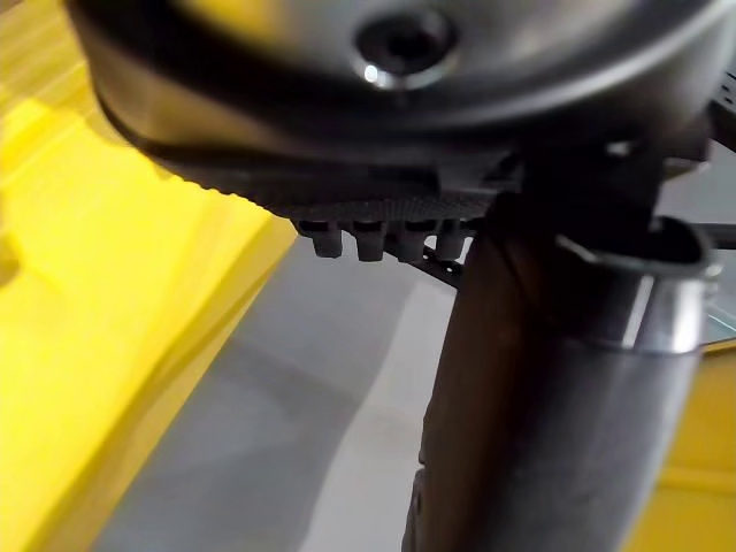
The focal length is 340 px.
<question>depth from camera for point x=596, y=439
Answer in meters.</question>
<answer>0.041 meters</answer>
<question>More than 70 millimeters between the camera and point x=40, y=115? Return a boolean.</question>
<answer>true</answer>
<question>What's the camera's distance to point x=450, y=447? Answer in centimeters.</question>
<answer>5.8 centimeters</answer>
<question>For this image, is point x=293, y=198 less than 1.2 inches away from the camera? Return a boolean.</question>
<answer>false</answer>
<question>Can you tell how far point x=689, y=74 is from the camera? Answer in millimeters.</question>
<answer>38 millimeters</answer>
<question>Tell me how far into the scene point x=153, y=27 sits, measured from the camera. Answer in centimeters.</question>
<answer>3.9 centimeters</answer>
